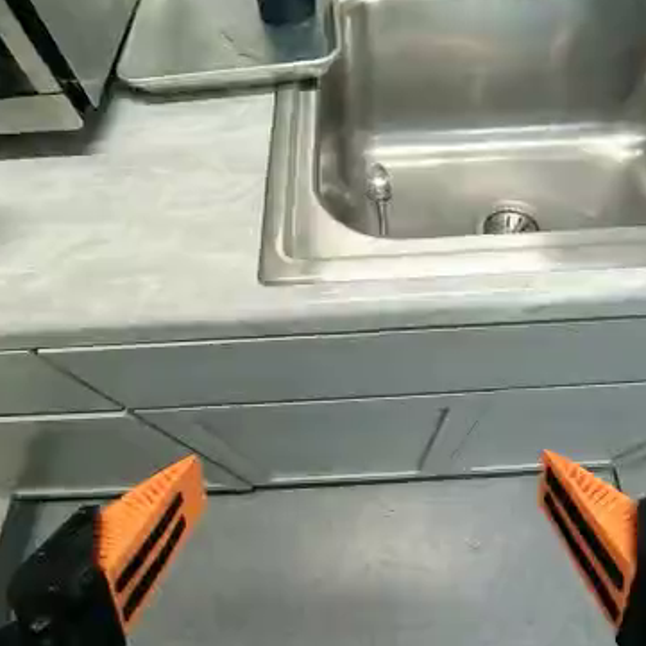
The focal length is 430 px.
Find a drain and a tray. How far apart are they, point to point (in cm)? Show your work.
Drain: at (503, 222), depth ≈ 58.5 cm
Tray: at (197, 34), depth ≈ 48.9 cm
Gap across the image ≈ 42.8 cm
Depth gap = 58.5 - 48.9 = 9.6 cm
Total distance = √(gap across the image² + depth gap²) = √(42.8² + 9.6²) = 43.9 cm
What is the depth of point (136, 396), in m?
0.490
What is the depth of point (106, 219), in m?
0.401
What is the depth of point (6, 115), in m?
0.372
